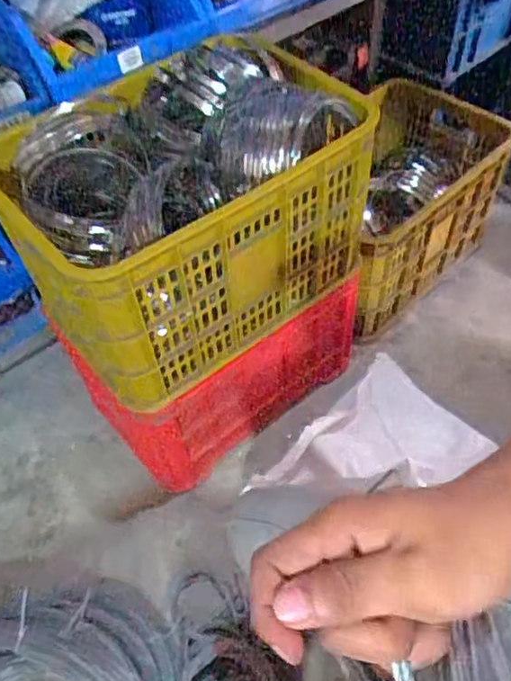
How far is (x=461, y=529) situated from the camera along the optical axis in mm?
245

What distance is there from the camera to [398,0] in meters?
1.35

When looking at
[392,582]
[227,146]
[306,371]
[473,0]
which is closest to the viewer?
[392,582]

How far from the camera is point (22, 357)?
1.34 meters

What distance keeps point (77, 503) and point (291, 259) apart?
68.9 centimetres

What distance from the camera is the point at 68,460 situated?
4.237ft

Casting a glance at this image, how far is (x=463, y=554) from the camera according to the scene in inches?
9.62

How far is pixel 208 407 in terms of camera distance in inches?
47.42

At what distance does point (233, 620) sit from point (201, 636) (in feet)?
0.20

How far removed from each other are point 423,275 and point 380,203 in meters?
0.20

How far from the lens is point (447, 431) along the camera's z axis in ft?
4.16

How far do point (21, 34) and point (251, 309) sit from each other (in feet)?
1.77

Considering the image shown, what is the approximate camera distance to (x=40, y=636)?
932 millimetres

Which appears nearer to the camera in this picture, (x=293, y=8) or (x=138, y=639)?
(x=138, y=639)

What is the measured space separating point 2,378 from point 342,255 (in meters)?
0.81

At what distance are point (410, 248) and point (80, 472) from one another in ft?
2.78

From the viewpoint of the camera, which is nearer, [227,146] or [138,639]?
[227,146]

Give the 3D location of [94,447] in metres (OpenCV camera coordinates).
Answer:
(-0.355, 0.237, 1.320)

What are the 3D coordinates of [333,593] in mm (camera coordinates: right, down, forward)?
(33, 106, 247)

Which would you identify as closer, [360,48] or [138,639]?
[138,639]

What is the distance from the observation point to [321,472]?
1017mm

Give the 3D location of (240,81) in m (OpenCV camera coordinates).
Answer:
(-0.021, -0.382, 0.901)

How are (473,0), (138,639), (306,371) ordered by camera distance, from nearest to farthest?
(138,639) → (306,371) → (473,0)
